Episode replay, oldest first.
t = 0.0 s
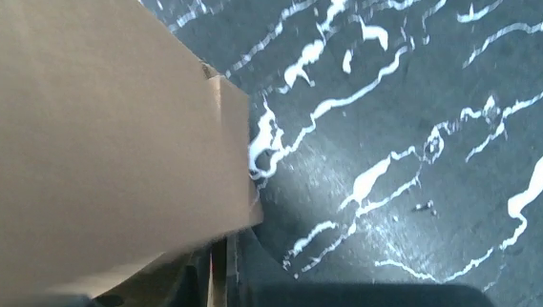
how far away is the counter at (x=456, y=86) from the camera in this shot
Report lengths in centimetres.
21.9 cm.
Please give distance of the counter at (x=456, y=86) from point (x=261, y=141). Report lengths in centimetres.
10.3 cm.
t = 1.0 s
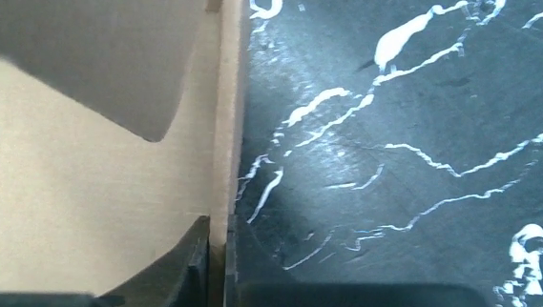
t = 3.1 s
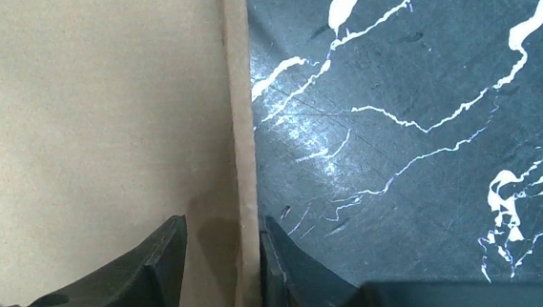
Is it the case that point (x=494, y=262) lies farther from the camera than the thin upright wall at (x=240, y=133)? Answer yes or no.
Yes.
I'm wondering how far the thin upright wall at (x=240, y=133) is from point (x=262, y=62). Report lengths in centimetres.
3.1 cm.
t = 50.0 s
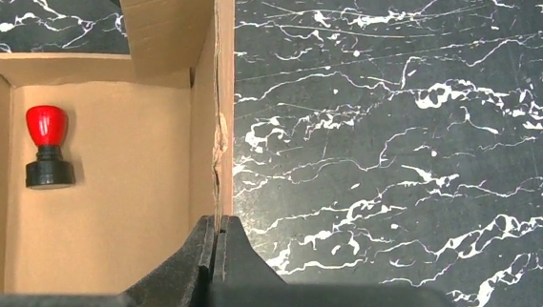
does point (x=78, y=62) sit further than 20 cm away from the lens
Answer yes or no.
Yes.
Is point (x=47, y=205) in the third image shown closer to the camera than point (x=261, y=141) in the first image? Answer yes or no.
Yes.
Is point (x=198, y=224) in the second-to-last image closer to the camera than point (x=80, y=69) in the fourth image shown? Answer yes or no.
Yes.
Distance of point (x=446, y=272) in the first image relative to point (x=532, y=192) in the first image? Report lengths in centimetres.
5.6 cm.
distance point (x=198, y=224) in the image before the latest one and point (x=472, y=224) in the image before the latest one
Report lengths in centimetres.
11.5 cm.
